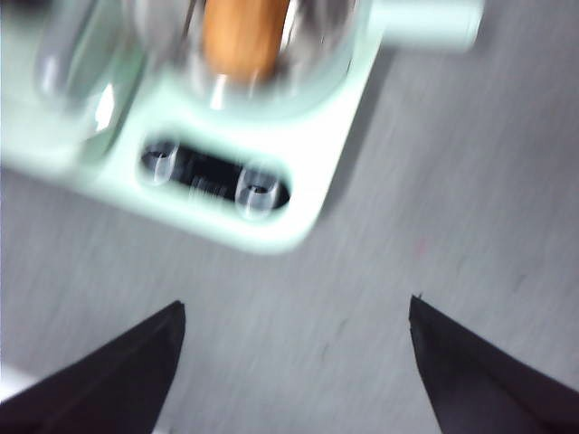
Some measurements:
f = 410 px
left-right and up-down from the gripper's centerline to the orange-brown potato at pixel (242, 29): 0.037 metres to the left, 0.090 metres up
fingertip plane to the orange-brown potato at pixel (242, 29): 0.198 metres
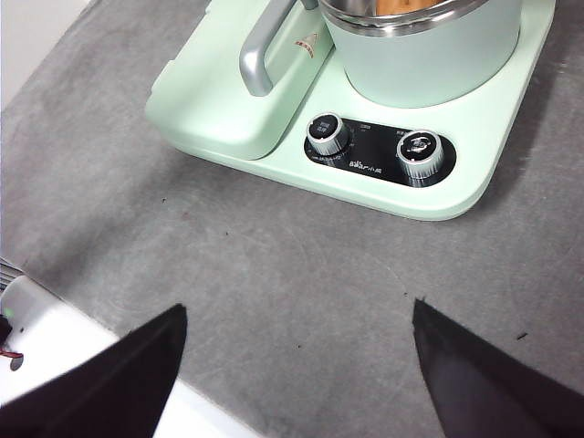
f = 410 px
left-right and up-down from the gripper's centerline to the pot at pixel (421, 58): 0.089 metres to the right, 0.071 metres up
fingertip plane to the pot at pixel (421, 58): 0.223 metres
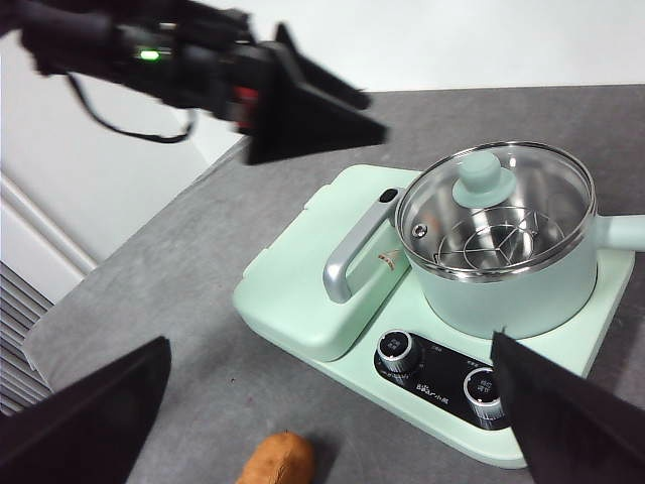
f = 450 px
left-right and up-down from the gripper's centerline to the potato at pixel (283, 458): 0.042 metres to the left, 0.252 metres down
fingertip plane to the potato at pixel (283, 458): 0.201 metres
